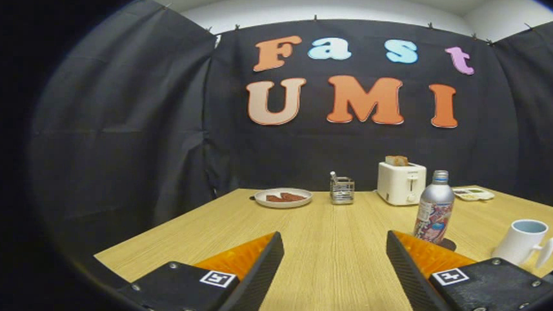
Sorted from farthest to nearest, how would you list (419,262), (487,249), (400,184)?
(400,184)
(487,249)
(419,262)

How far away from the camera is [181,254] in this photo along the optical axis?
327 mm

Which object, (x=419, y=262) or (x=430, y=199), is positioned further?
(x=430, y=199)

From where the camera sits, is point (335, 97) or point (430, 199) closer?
point (430, 199)

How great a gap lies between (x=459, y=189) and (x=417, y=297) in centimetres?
79.2

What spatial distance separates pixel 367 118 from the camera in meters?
0.770

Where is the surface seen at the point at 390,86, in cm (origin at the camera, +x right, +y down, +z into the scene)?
(44.8, -33.6, 72.9)

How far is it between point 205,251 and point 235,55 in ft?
3.260

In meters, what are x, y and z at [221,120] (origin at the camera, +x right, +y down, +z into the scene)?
(-0.269, -0.185, 0.973)

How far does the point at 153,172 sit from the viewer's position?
0.780 m

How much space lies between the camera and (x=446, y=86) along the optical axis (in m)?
0.644

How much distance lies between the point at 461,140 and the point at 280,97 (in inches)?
32.18

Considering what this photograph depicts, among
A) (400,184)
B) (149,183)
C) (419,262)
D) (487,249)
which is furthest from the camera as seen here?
(149,183)

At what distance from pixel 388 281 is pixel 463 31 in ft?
4.669

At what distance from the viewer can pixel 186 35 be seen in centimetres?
85.2

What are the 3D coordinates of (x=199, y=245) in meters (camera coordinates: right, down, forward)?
(-0.169, 0.202, 0.375)

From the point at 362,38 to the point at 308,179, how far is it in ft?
2.526

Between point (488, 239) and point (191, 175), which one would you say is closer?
point (488, 239)

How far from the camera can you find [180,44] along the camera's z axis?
2.750 feet

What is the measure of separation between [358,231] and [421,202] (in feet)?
0.591

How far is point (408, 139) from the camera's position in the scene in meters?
0.718

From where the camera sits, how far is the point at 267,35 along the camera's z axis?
0.903m

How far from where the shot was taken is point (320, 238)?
15.73 inches
